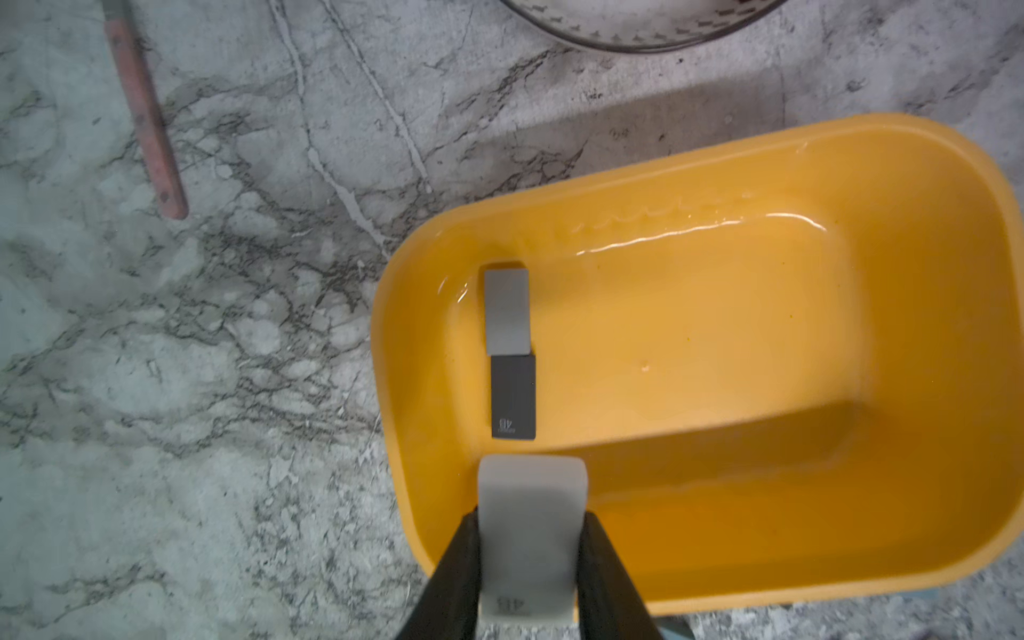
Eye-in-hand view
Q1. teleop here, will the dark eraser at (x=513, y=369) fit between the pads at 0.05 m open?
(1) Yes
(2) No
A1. 1

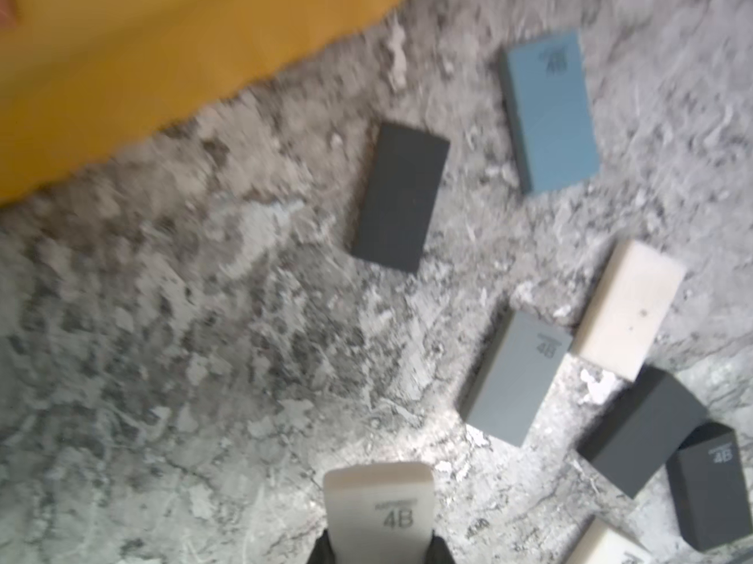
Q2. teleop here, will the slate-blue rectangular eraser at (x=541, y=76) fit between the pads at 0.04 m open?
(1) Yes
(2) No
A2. 1

